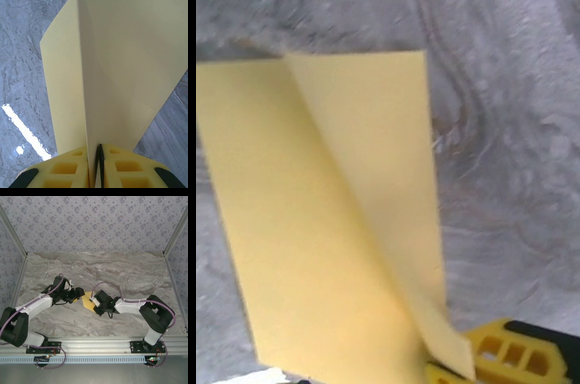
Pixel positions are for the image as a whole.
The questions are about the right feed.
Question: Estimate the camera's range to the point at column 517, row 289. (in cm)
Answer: 27 cm.

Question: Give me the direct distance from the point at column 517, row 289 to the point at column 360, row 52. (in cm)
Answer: 16 cm.

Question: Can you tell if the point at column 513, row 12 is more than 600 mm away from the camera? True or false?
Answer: False.

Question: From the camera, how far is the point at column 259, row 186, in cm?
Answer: 16 cm.

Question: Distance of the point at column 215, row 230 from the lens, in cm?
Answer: 16 cm.

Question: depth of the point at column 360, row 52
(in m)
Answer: 0.18 m.

